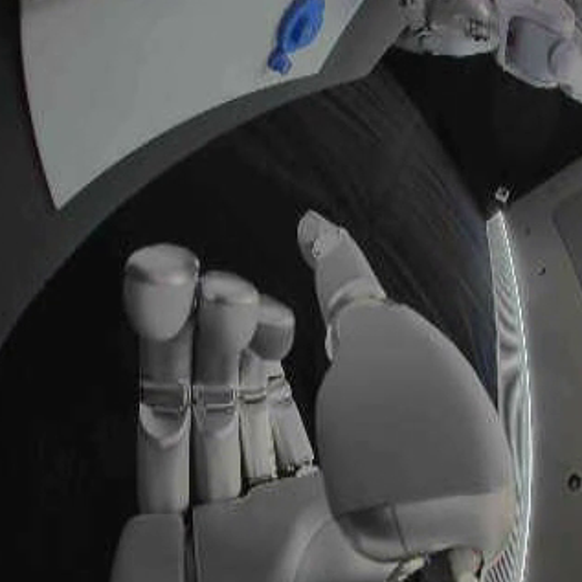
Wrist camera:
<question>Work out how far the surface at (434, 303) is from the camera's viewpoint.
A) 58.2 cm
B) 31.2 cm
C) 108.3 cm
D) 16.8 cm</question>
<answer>C) 108.3 cm</answer>
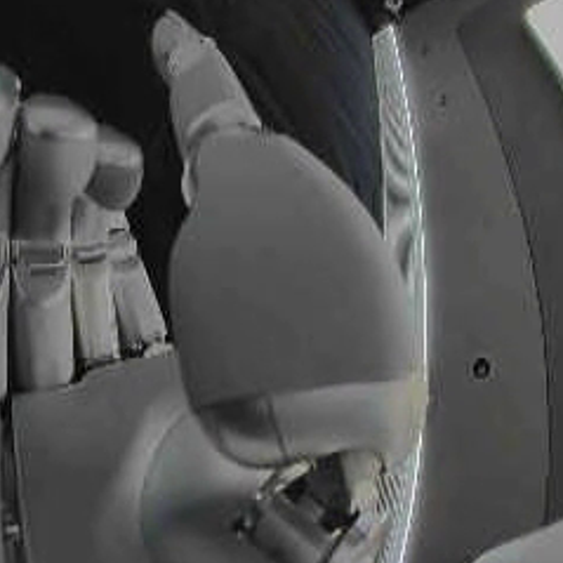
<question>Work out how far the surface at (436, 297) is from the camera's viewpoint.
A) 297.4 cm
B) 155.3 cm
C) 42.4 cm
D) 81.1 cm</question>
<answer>B) 155.3 cm</answer>
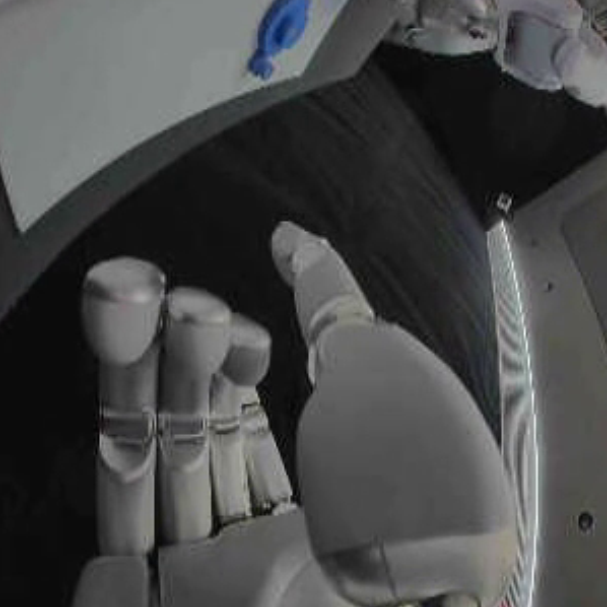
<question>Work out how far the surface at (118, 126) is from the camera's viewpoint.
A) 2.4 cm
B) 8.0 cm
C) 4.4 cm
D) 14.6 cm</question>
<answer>D) 14.6 cm</answer>
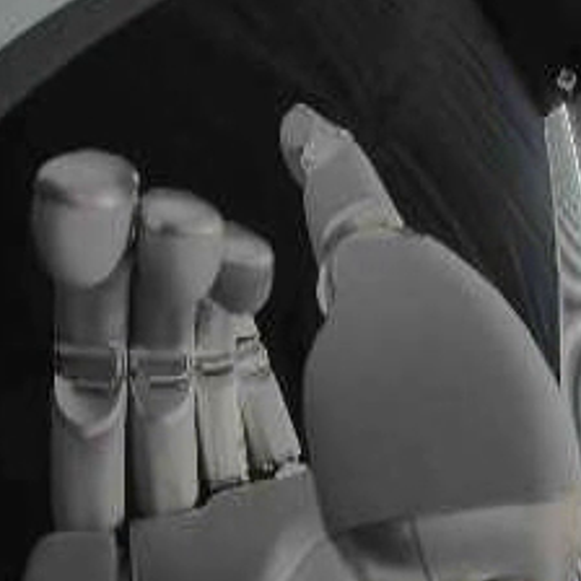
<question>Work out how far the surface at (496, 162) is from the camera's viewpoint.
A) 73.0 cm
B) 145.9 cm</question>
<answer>B) 145.9 cm</answer>
